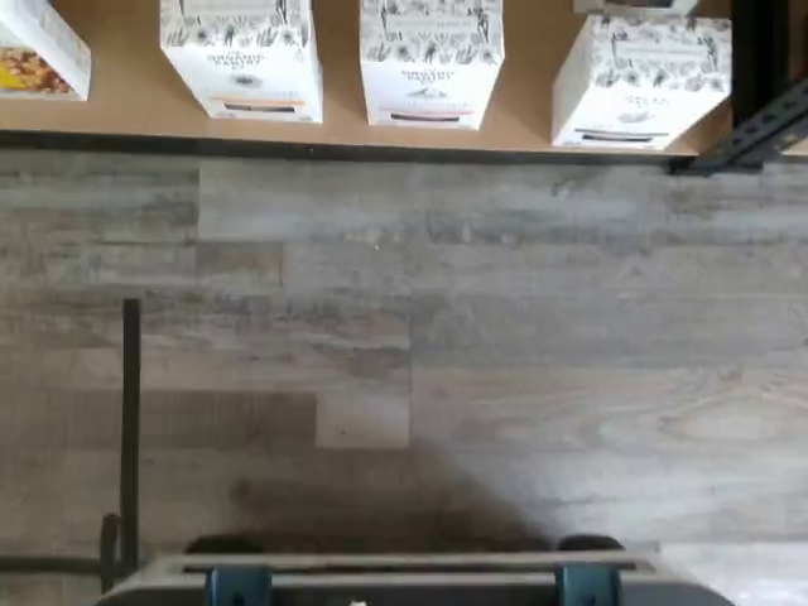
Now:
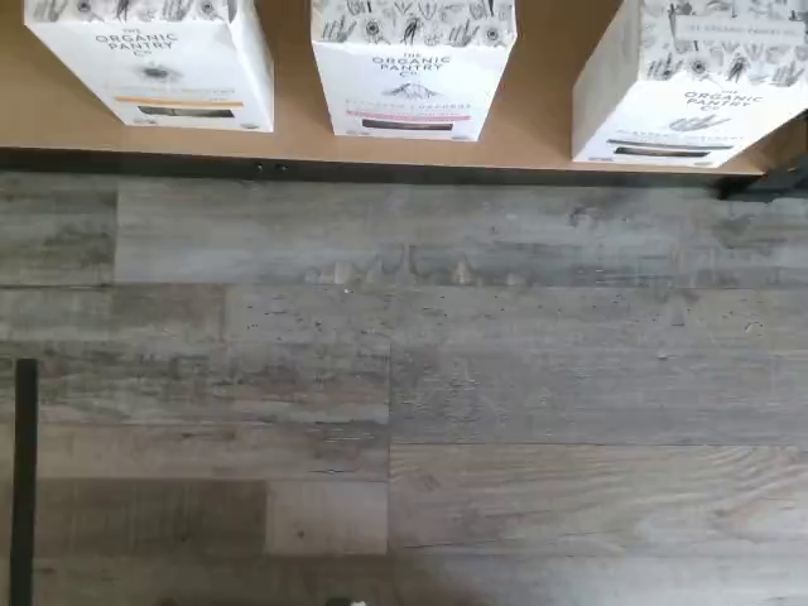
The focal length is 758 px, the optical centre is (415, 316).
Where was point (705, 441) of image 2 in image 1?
[655, 364]
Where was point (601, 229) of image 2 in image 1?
[576, 198]
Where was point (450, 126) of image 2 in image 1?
[457, 119]
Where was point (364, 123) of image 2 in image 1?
[392, 116]
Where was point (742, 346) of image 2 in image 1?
[686, 290]
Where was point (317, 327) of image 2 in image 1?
[354, 275]
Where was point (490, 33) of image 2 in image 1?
[485, 54]
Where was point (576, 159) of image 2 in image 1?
[554, 143]
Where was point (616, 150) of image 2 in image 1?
[582, 137]
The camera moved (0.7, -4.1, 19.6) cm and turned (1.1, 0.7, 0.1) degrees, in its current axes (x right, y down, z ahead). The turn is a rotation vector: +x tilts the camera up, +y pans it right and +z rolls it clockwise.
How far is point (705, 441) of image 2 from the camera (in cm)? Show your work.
Same point in image 1: (655, 364)
Lens distortion: small
With the camera's turn undone = (655, 364) rotated by (-1.1, -0.7, -0.1) degrees = (645, 378)
Parallax in y = 378 - 441 = -63 px
Pixels from centre = 378 - 316 = 62 px
Depth = (focal length * move down - pixels from centre * move ahead) / parallax = (758 * (-4.1) - 62 * 19.6) / (-63) = (-3107.8 - 1215.2) / (-63) = -4323 / (-63) = 68.6 cm
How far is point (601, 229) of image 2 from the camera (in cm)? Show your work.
Same point in image 1: (576, 198)
Lens distortion: small
With the camera's turn undone = (576, 198) rotated by (-1.1, -0.7, -0.1) degrees = (566, 213)
Parallax in x = 566 - 601 = -35 px
Pixels from centre = 566 - 415 = 151 px
Depth = (focal length * move right - pixels from centre * move ahead) / parallax = (758 * 0.7 - 151 * 19.6) / (-35) = (530.6 - 2959.6) / (-35) = -2429 / (-35) = 69.4 cm
